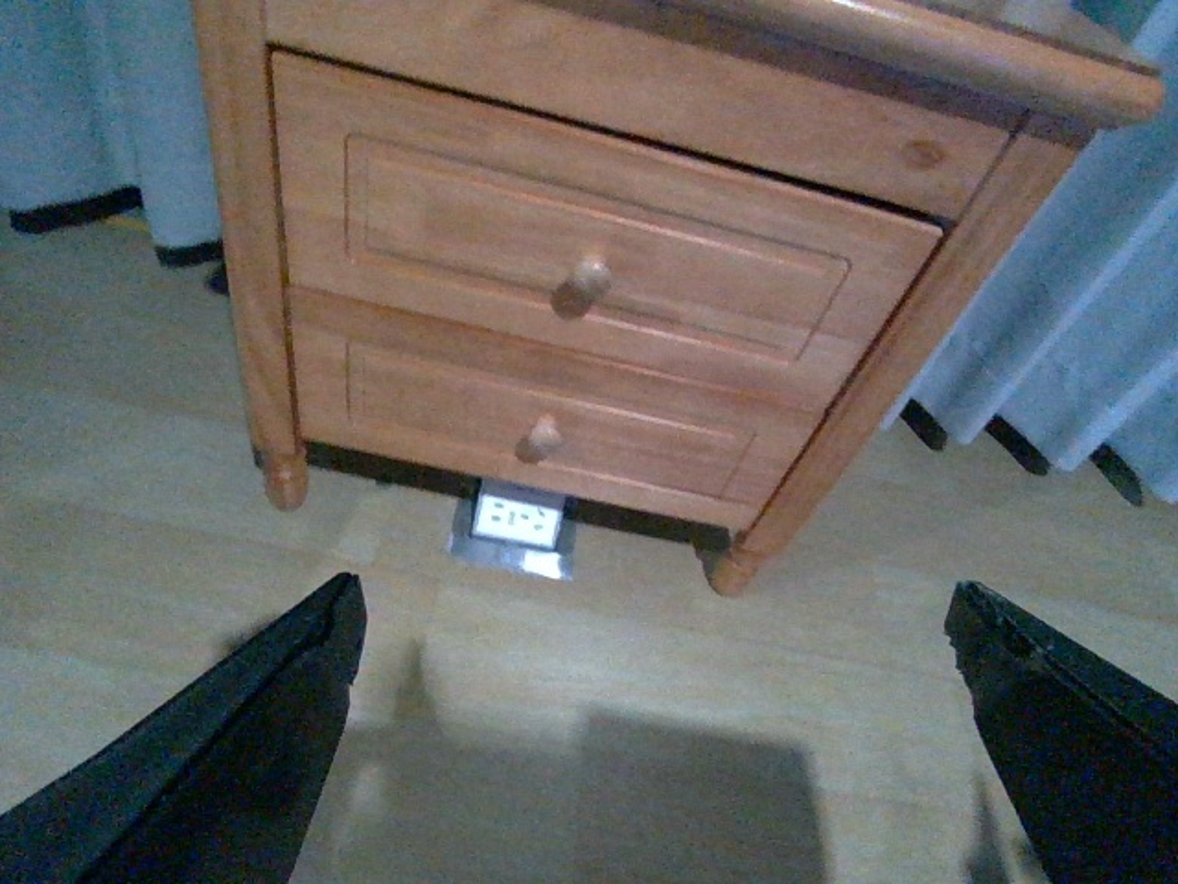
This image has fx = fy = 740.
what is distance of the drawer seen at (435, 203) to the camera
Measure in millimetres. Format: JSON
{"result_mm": 411}

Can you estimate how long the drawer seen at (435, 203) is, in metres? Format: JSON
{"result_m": 0.361}

